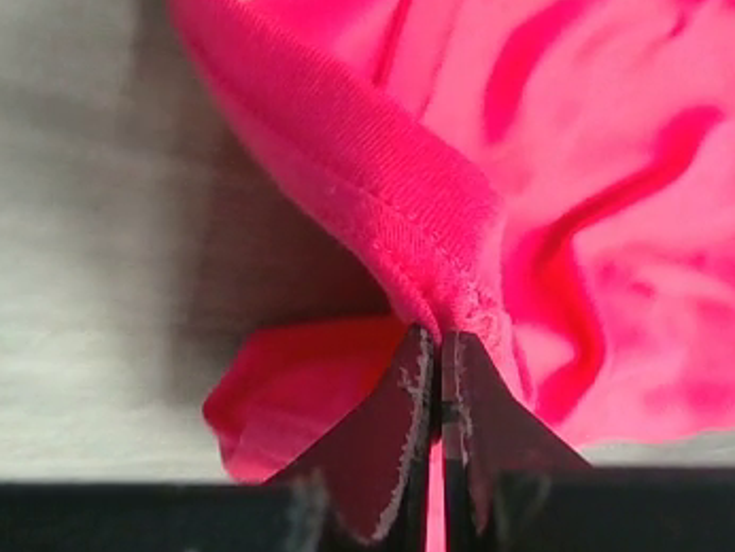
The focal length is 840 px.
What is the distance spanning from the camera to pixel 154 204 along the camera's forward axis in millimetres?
206

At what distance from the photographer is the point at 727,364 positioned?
412mm

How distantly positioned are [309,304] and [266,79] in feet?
0.308

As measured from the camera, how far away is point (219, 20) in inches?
6.67

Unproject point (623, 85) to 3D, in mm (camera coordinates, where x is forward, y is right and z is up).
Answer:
(301, 96, 71)

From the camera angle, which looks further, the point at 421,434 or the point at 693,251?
the point at 693,251

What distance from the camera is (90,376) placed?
21.1 centimetres

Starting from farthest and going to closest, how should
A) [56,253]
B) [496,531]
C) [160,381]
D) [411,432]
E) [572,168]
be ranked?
[572,168] → [160,381] → [56,253] → [411,432] → [496,531]

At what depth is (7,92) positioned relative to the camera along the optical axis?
0.579 feet

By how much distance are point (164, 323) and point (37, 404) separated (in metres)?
0.034

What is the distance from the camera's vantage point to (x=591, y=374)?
32.1cm

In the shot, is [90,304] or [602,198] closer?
[90,304]

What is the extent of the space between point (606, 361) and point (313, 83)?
8.18 inches

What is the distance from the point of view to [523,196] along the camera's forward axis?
0.285 m

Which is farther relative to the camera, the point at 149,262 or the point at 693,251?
the point at 693,251

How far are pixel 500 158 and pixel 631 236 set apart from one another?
9.4 cm

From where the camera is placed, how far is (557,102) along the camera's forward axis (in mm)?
277

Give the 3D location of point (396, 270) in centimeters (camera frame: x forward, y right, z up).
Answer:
(15.0, 0.5, 0.1)

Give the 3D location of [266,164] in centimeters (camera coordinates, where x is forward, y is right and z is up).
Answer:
(17.2, -2.0, 2.3)

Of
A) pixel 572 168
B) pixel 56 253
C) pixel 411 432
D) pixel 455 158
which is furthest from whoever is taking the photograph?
pixel 572 168

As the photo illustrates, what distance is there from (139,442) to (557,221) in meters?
0.162

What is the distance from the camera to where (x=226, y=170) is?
0.214 meters

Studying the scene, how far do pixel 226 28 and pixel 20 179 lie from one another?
56mm
